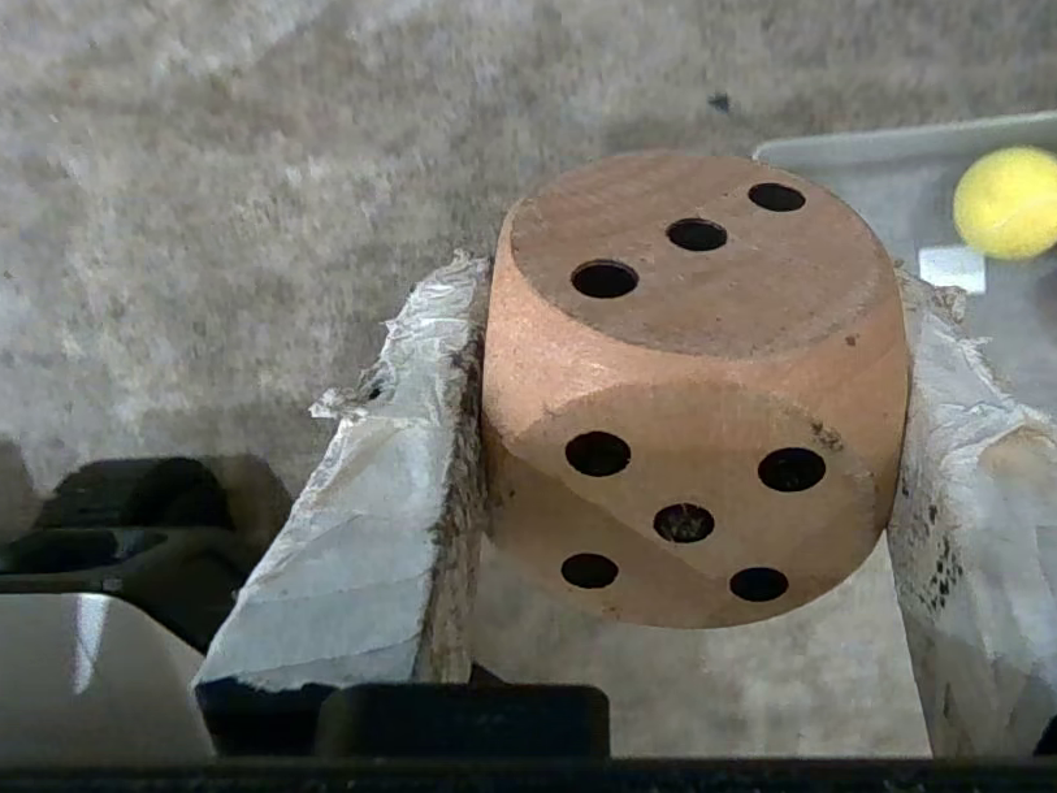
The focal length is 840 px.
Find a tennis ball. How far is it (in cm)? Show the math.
Location: (1014, 194)
Edges: (1014, 147), (1014, 259)
Span in the image = 259 - 147 = 112 px
Physical span: about 6.4 cm
Distance = focal length * physical span / span in the image = 840 * 6.4 / 112 = 48.0 cm
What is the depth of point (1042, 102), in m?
0.520
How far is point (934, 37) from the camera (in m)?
0.520
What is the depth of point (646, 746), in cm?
60.2
